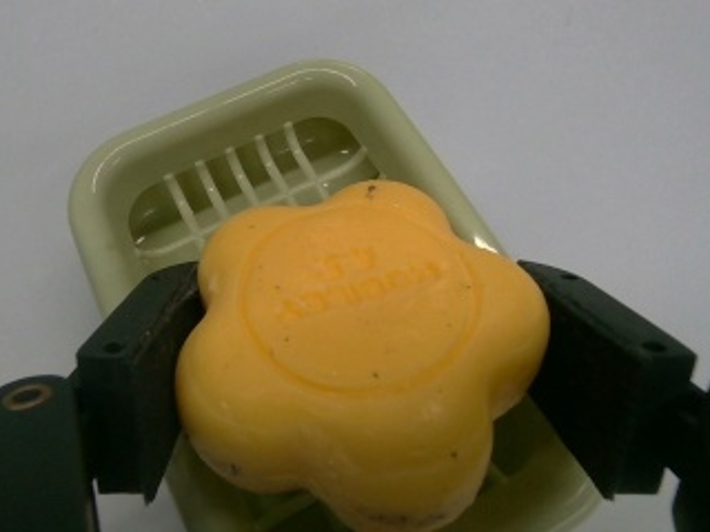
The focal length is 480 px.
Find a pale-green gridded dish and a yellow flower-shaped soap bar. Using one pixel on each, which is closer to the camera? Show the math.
Pale-green gridded dish: at (307, 131), depth: about 13.5 cm
Yellow flower-shaped soap bar: at (362, 351), depth: about 6.6 cm
Depths: 6.6 < 13.5
Closer to the camera: yellow flower-shaped soap bar
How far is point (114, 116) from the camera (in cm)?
15.9
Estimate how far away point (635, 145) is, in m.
0.155
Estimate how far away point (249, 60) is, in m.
0.166
